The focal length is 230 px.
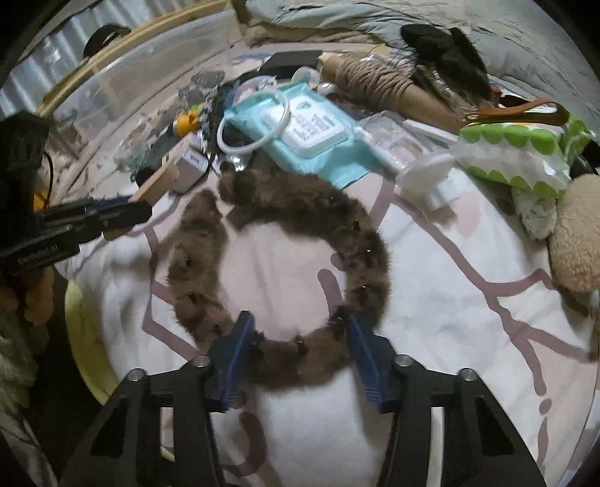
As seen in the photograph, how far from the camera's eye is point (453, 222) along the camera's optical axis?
6.08 inches

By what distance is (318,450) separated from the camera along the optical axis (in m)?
0.097

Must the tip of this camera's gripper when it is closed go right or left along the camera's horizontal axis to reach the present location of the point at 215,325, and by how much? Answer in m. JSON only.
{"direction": "left", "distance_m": 0.050}

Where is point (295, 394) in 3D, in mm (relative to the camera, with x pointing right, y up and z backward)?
(-4, -77, -115)

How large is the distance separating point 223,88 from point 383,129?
19.0 cm

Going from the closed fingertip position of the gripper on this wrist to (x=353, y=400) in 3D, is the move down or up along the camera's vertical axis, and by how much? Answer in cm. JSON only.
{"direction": "down", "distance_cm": 4.3}

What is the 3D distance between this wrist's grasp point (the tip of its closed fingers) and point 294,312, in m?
0.014

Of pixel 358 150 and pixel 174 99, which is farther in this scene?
pixel 174 99

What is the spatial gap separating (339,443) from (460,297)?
0.387 ft

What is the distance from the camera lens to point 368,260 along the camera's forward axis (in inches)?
5.21

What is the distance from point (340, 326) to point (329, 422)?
2.25 inches

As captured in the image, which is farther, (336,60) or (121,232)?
(336,60)

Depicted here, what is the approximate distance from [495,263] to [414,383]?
0.444 feet

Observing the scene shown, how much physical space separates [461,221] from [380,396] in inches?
6.12

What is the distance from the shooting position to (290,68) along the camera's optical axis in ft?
0.906

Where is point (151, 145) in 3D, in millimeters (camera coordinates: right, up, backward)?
(-231, 172, -270)

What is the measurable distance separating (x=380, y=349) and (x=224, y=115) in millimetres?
253

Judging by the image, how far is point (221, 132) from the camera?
0.204 meters

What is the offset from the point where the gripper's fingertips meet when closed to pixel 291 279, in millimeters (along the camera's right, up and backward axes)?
(-8, 22, -25)

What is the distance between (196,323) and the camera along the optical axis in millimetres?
122

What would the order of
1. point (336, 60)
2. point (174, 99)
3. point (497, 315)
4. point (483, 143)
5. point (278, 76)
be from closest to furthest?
point (497, 315), point (483, 143), point (336, 60), point (278, 76), point (174, 99)

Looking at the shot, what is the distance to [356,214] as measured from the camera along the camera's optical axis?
0.143 m

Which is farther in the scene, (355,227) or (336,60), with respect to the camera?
(336,60)

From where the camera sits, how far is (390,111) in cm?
19.4

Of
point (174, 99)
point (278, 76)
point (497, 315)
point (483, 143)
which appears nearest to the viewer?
point (497, 315)

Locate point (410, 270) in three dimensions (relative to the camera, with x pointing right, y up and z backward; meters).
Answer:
(0.073, -0.009, -0.144)

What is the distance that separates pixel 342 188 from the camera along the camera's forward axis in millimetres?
186
